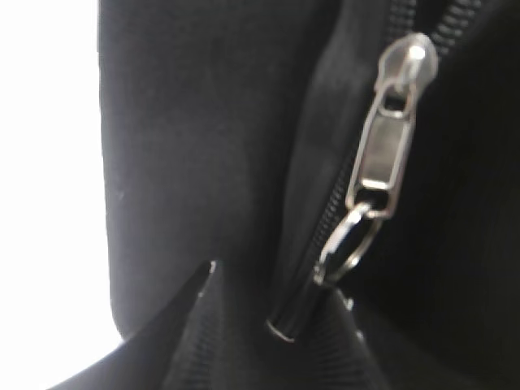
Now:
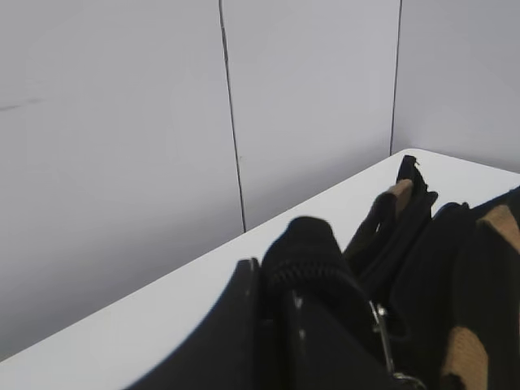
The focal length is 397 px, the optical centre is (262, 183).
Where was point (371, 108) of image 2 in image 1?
out of view
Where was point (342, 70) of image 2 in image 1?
out of view
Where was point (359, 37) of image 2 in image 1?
out of view
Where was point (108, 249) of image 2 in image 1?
out of view
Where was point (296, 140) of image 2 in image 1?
out of view
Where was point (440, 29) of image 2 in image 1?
out of view
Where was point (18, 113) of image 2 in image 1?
out of view
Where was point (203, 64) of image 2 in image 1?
out of view
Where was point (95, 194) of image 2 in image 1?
out of view
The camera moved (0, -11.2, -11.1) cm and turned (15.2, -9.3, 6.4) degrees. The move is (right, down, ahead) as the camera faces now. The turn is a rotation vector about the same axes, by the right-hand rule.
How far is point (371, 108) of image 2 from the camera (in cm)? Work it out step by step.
Match in image 1: out of view, so can't triangulate
Estimated depth ≈ 97.2 cm
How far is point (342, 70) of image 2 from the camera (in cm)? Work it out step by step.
Match in image 1: out of view, so can't triangulate
Estimated depth ≈ 85.9 cm
